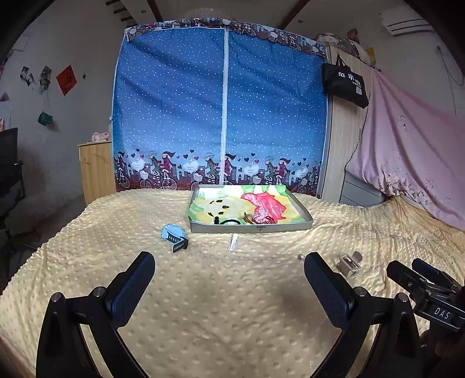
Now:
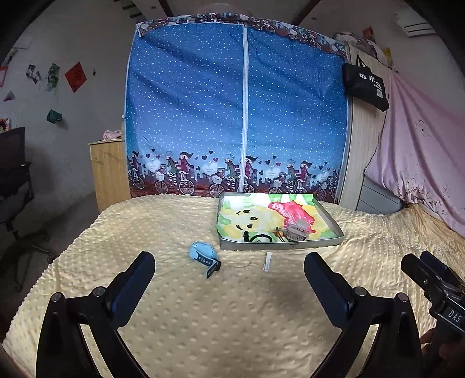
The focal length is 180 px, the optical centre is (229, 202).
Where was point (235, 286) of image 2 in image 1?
[199, 260]
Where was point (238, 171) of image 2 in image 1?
[218, 169]
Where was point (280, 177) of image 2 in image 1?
[258, 174]
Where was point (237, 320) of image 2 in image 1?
[199, 290]
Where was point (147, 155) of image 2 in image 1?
[132, 155]
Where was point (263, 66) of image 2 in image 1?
[242, 68]
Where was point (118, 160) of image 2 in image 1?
[105, 160]
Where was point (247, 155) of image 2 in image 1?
[226, 154]
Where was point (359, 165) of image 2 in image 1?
[340, 161]
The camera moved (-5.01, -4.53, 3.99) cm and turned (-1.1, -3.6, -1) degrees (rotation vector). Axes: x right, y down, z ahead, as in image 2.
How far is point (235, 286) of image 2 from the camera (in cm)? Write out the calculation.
In image 1: (199, 260)
Lens distortion: too large to triangulate
Estimated depth ≈ 30.2 cm
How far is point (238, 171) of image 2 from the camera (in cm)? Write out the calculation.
In image 1: (218, 169)
Lens distortion: small
Corrected for the turn = (218, 169) rotated by (1.1, 3.6, 1) degrees = (230, 165)
Shift in x = 230 - 238 = -8 px, too small to triangulate
Estimated depth ≈ 105.7 cm
